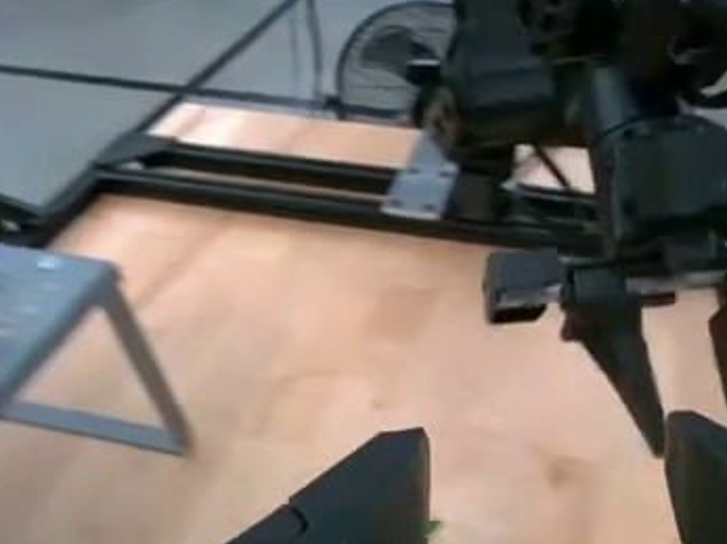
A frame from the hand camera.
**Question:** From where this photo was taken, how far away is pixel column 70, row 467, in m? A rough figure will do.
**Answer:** About 0.46 meters.

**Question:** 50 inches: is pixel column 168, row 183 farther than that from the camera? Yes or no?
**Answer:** No

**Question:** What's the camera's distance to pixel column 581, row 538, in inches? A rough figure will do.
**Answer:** 15 inches, roughly.

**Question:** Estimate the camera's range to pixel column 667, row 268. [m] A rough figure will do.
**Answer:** I'd say 0.29 meters.

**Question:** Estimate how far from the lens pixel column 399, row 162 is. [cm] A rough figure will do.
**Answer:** Somewhere near 69 centimeters.

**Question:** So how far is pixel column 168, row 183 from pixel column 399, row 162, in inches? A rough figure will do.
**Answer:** About 9 inches.

